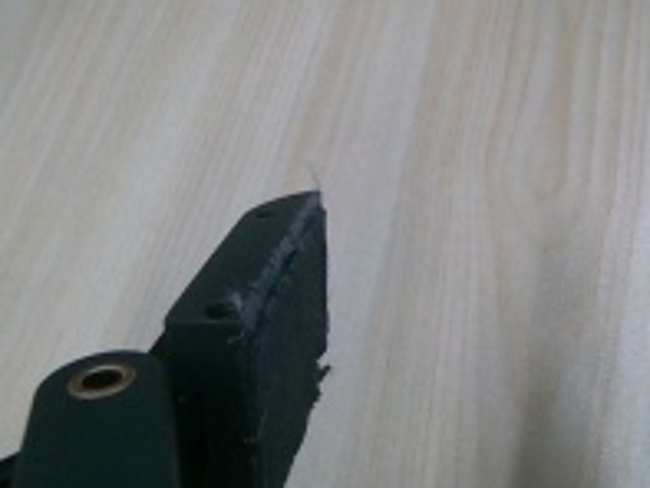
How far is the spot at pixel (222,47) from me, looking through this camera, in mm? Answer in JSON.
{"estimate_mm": 208}

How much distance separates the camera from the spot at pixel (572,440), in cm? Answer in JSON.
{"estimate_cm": 13.9}

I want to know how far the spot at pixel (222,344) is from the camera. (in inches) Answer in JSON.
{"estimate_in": 2.9}

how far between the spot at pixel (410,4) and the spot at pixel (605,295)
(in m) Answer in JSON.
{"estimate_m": 0.103}

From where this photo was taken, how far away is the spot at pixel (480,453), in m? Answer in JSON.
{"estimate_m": 0.142}

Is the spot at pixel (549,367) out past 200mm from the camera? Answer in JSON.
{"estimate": false}

